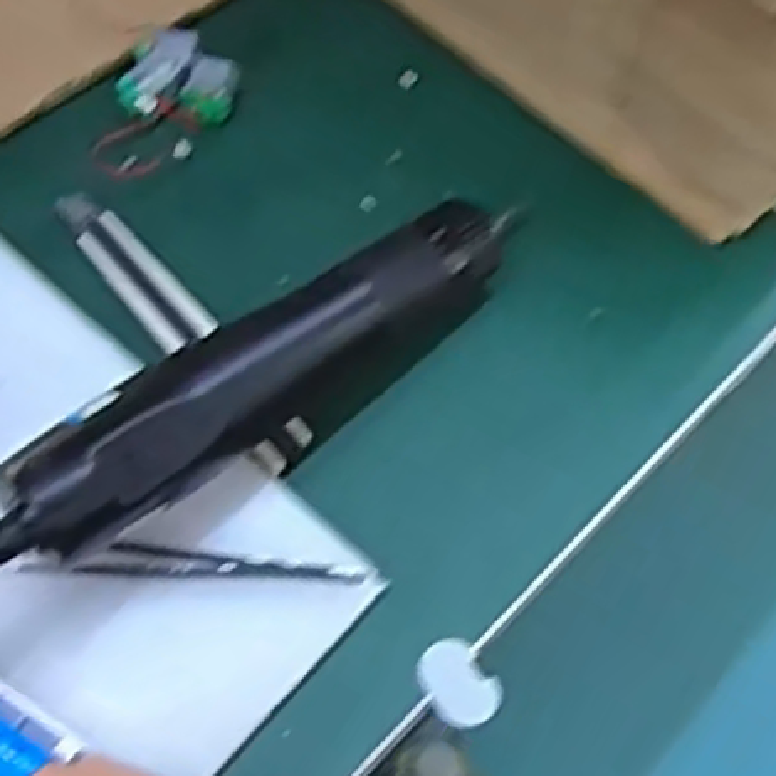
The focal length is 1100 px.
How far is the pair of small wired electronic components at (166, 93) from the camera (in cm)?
45.0
